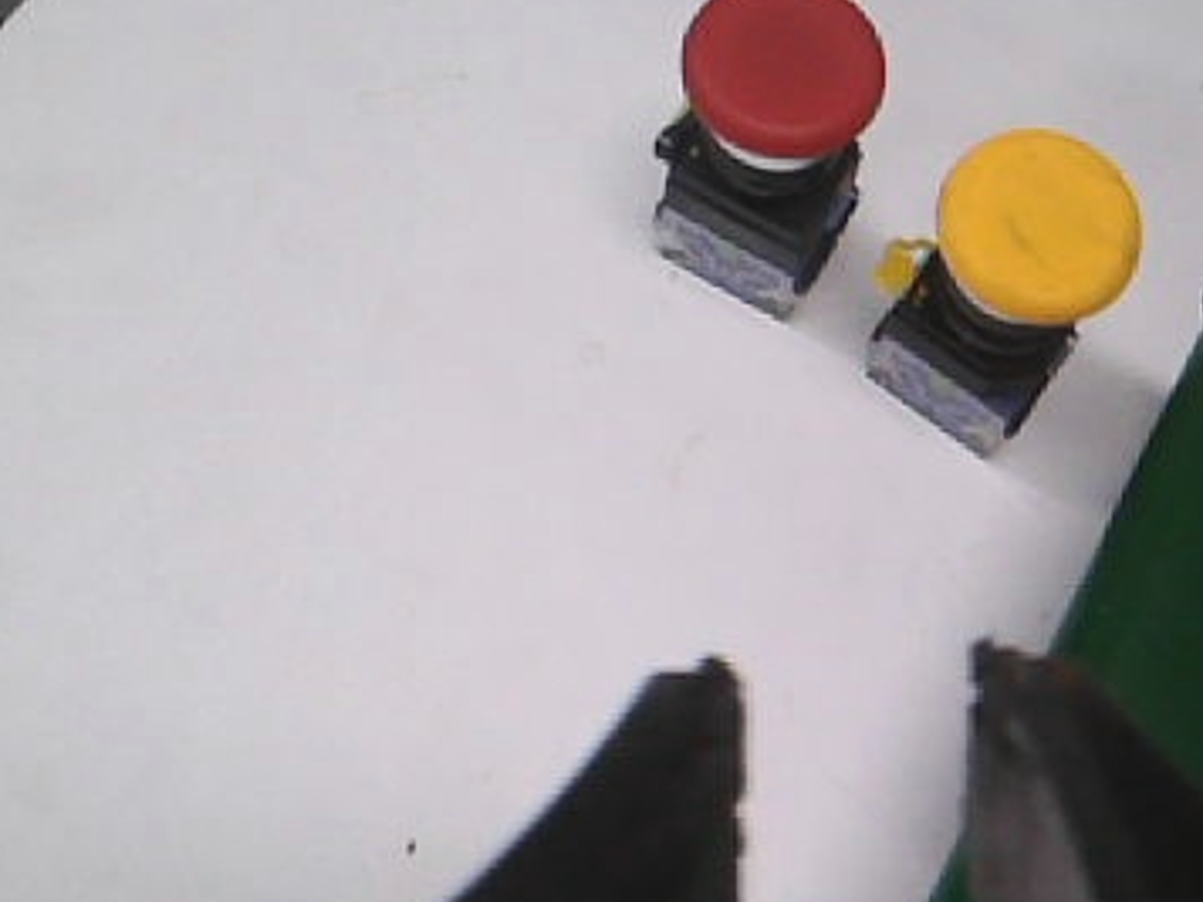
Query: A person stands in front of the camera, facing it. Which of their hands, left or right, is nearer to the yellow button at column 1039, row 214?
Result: left
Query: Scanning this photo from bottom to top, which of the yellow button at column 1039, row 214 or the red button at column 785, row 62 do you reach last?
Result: the red button
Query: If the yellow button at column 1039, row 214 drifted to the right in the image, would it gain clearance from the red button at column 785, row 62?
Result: yes
